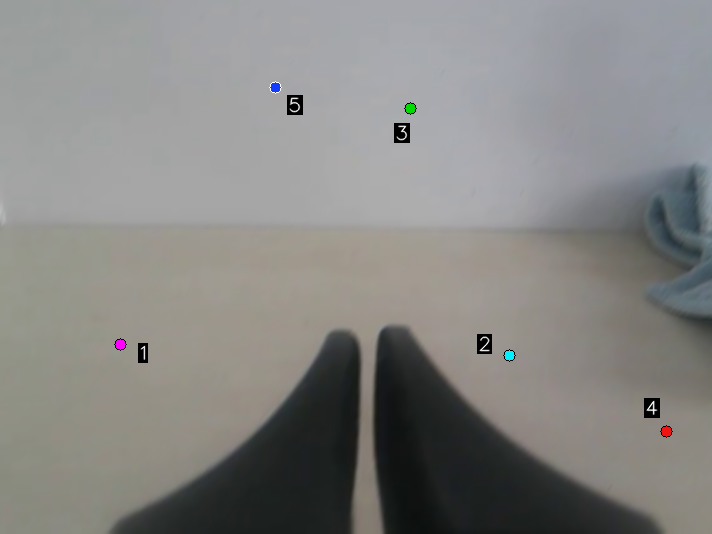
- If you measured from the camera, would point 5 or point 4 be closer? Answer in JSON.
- {"result": "point 4"}
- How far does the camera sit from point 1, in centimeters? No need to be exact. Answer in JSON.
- {"result_cm": 47}
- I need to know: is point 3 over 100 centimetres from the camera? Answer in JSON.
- {"result": false}
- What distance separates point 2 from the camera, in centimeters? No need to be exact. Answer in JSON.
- {"result_cm": 45}
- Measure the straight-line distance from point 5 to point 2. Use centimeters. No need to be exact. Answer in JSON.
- {"result_cm": 33}
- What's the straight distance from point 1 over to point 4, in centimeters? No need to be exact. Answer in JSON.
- {"result_cm": 38}
